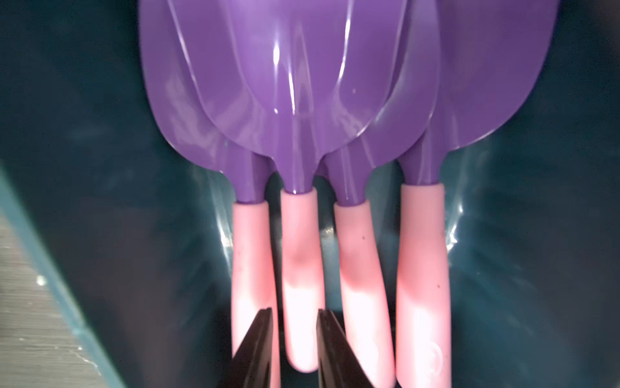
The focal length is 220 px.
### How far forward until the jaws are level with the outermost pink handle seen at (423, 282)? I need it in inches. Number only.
0.4

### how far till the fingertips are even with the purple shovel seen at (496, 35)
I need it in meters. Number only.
0.025

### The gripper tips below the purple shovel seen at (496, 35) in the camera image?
yes

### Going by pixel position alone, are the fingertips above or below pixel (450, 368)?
above

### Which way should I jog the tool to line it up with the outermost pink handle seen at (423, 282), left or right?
right

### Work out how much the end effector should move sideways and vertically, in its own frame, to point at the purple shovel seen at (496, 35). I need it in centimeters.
right 6.5, then up 10.0

